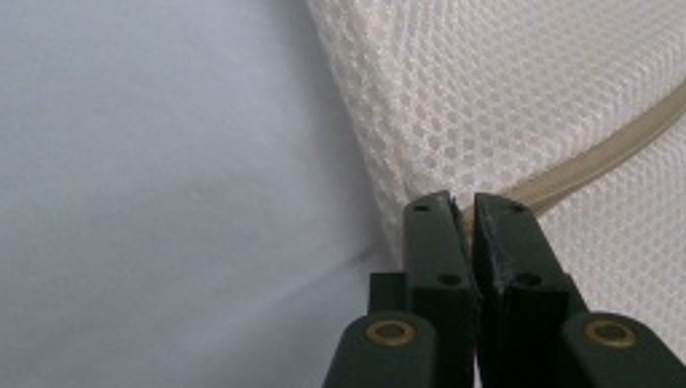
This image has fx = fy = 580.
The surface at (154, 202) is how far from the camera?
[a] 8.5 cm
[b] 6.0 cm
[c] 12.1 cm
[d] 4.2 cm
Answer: [c]
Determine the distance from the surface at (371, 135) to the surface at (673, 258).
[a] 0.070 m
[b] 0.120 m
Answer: [b]
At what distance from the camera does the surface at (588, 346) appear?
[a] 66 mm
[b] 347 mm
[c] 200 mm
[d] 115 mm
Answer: [a]
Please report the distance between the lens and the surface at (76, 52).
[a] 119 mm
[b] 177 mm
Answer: [a]
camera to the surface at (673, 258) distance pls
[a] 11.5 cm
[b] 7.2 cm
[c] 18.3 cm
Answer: [c]
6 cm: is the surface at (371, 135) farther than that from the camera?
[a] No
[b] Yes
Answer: [b]
